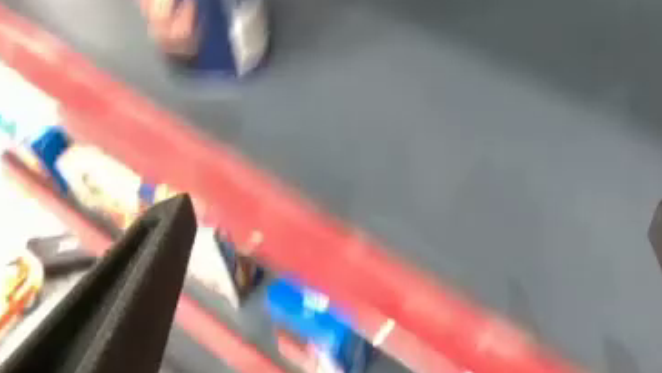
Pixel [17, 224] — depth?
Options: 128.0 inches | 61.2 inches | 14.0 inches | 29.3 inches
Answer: 61.2 inches
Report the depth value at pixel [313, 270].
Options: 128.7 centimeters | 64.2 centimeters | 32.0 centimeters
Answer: 32.0 centimeters
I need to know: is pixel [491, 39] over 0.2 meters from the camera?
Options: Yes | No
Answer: Yes
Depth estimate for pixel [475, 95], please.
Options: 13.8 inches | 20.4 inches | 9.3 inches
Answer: 13.8 inches
